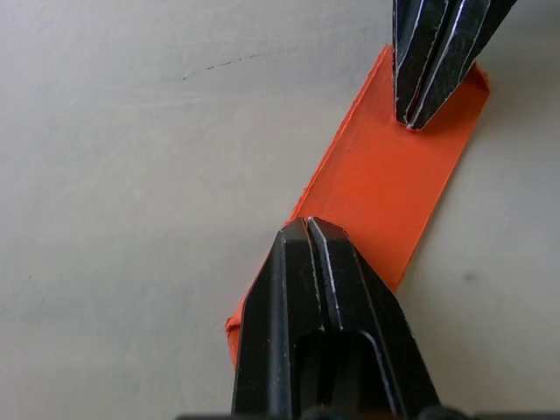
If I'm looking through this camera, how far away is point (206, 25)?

13.5 centimeters

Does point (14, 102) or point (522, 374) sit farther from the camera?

point (14, 102)

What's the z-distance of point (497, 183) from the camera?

10.2 centimeters

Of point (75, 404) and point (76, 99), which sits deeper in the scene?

point (76, 99)

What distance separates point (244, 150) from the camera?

11.3 centimeters

